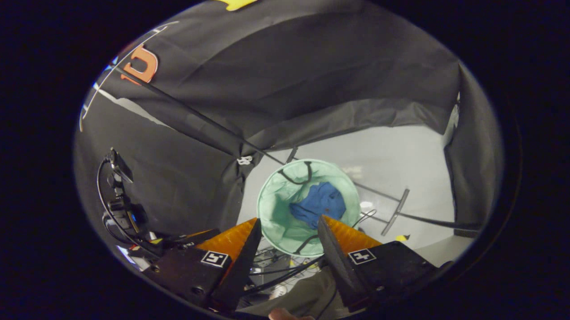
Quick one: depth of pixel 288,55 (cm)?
Roughly 34.9 cm

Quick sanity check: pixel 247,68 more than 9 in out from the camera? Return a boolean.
True

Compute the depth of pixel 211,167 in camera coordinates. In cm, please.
Roughly 72.7 cm

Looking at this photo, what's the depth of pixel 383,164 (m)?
Roughly 0.510 m

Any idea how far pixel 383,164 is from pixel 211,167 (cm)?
Roughly 85.6 cm

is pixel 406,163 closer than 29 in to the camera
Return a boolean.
True

